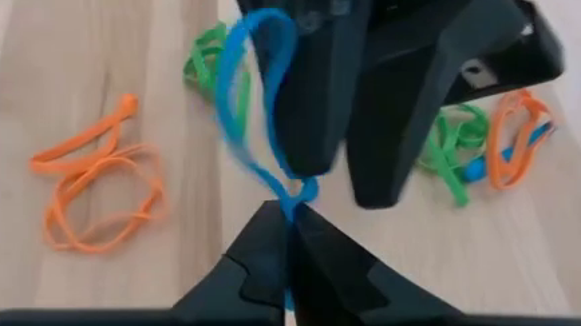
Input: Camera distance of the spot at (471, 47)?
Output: Approx. 14 cm
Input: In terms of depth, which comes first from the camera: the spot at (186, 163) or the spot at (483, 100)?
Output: The spot at (186, 163)
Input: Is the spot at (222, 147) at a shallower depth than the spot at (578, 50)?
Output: Yes
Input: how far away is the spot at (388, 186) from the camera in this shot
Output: Approx. 12 cm
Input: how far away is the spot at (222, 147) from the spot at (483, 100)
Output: Approx. 18 cm
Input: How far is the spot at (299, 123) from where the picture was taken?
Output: Approx. 10 cm
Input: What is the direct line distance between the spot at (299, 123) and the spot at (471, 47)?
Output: Approx. 7 cm
